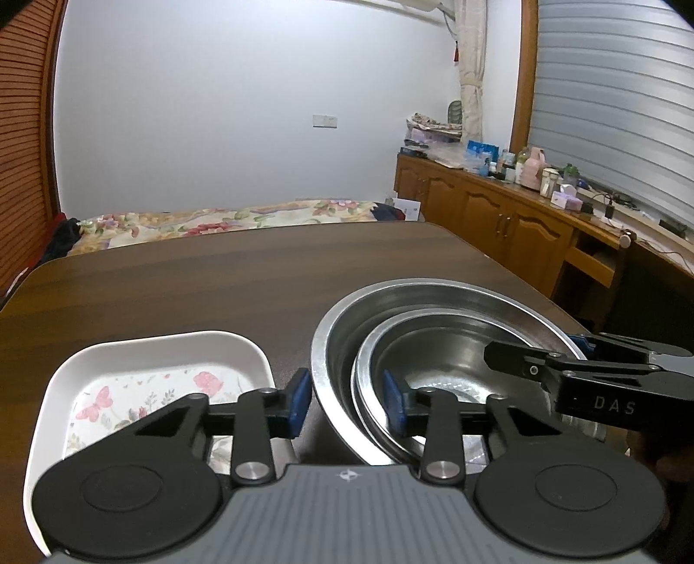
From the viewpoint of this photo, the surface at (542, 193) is 131.3 centimeters away.
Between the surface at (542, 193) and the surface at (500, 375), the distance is 151.9 centimeters.
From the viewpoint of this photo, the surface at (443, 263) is 39.9 centimeters away.
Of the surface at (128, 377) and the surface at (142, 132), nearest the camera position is the surface at (128, 377).
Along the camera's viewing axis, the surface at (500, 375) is 19.0 centimeters out.
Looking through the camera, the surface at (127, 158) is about 153.0 centimeters away.
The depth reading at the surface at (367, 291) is 20.0 centimeters.
